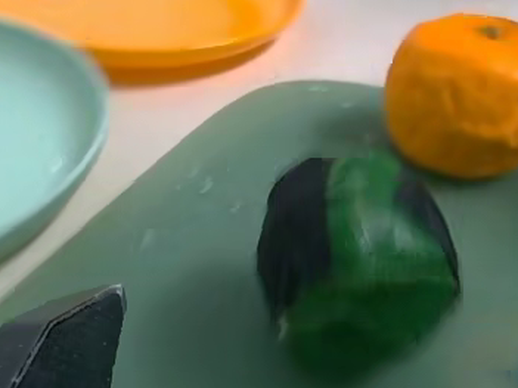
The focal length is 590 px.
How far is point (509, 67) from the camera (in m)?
0.213
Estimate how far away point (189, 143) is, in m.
0.255
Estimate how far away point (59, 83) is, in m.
0.263
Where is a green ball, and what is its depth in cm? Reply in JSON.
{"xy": [359, 261], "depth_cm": 13.7}
